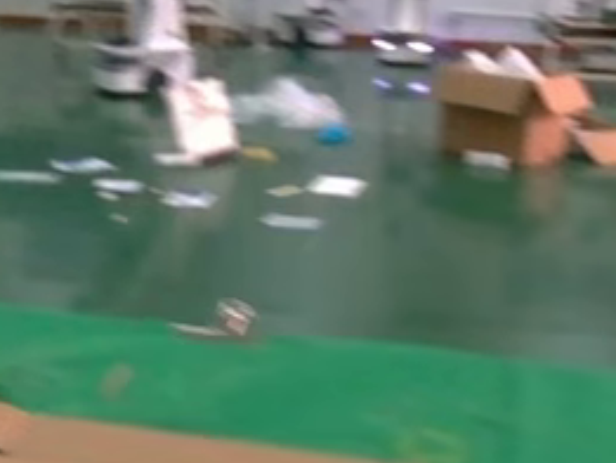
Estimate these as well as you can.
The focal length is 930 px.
Quick one: depth of point x=456, y=270? Round it.
2.9 m

Estimate the depth separation of point x=605, y=67 relative to point x=251, y=109. Round it.
0.8 m

Is point x=603, y=357 nearer to the camera than point x=20, y=119, or the other way round?
Point x=603, y=357

Range to point x=315, y=433? Round it.
0.6 m

Range to point x=473, y=194? Round it.
3.7 m

